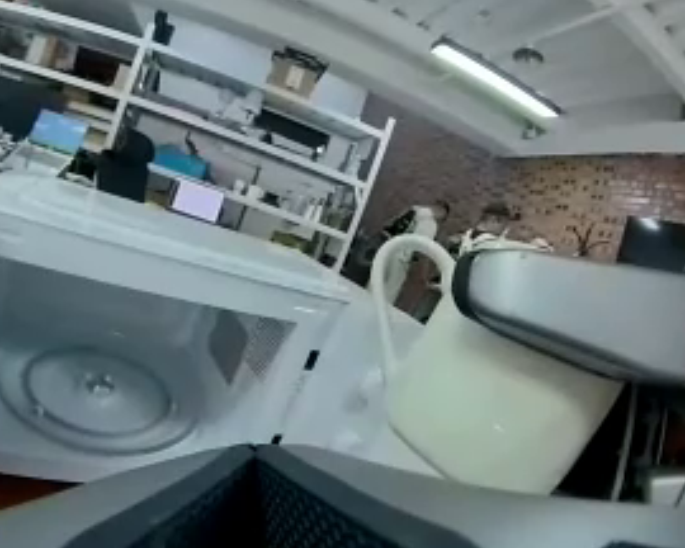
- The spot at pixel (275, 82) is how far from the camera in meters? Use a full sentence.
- The estimated depth of the spot at pixel (275, 82) from the camera is 2.64 m.
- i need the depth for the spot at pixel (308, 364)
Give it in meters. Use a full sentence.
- The range from the camera to the spot at pixel (308, 364) is 0.37 m.
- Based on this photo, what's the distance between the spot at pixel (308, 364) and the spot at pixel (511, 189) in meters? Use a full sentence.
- Measured point to point, the spot at pixel (308, 364) and the spot at pixel (511, 189) are 4.12 m apart.
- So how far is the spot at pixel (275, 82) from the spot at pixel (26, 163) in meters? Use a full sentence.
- The spot at pixel (275, 82) and the spot at pixel (26, 163) sit about 1.83 m from each other.
